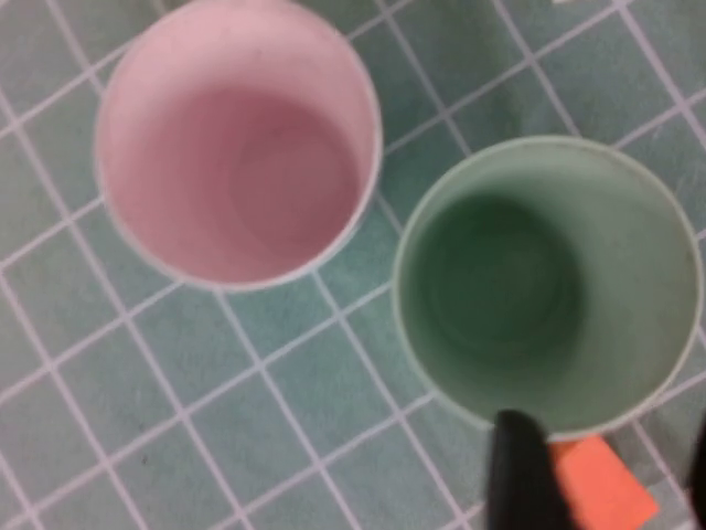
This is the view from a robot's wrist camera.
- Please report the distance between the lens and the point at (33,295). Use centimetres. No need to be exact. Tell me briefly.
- The point at (33,295) lies at roughly 29 cm from the camera.
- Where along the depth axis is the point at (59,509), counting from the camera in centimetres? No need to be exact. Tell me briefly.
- From the viewpoint of this photo, the point at (59,509) is 29 cm away.
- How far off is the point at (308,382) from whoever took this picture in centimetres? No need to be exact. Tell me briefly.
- Along the camera's viewing axis, the point at (308,382) is 29 cm out.
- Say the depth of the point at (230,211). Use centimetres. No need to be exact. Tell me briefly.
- The point at (230,211) sits 26 cm from the camera.
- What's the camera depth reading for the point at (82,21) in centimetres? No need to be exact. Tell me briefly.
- Looking through the camera, the point at (82,21) is about 29 cm away.
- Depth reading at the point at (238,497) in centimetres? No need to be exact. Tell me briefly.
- The camera sees the point at (238,497) at a depth of 29 cm.
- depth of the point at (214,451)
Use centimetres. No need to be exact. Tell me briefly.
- Relative to the camera, the point at (214,451) sits at a depth of 29 cm.
